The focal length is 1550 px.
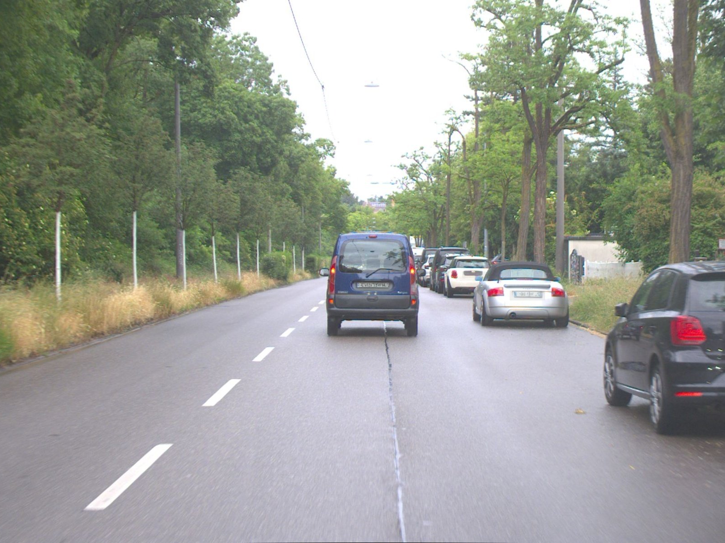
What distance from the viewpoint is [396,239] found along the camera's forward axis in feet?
87.2

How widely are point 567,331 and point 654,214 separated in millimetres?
22130

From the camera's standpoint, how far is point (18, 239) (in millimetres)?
48291

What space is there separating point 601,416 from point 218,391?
14.3 feet

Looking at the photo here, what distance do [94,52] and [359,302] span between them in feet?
139

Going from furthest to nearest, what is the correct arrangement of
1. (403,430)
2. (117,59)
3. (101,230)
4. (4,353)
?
1. (117,59)
2. (101,230)
3. (4,353)
4. (403,430)

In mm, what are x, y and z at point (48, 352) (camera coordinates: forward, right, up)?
(22773, -4605, -1186)

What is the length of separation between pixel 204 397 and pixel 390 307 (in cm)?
1084

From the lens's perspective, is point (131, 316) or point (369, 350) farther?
point (131, 316)

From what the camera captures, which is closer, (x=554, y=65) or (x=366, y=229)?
(x=366, y=229)

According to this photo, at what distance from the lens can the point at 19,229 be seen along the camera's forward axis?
4814 cm

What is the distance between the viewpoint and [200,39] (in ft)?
224

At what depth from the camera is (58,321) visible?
80.2 ft

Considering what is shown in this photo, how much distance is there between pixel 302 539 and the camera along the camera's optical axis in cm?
823

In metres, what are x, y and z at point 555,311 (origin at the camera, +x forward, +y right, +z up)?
(31.28, 3.89, -0.81)

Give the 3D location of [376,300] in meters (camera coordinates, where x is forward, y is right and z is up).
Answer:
(26.35, 0.24, -0.49)

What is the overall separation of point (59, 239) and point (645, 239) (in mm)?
20587

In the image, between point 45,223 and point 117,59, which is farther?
point 117,59

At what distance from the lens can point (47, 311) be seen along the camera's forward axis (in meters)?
22.6

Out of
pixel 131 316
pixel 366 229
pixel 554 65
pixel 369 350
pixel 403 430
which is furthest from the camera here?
pixel 554 65

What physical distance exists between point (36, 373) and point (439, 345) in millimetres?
7171

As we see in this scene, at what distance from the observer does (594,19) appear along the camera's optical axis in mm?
46492

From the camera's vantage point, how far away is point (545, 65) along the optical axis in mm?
49006
